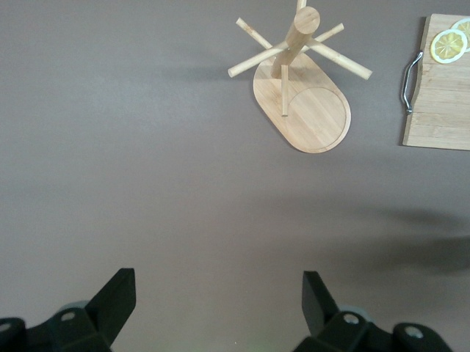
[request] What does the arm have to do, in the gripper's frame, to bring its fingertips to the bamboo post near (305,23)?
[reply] Right 0.076 metres / up 0.202 metres / forward 0.127 metres.
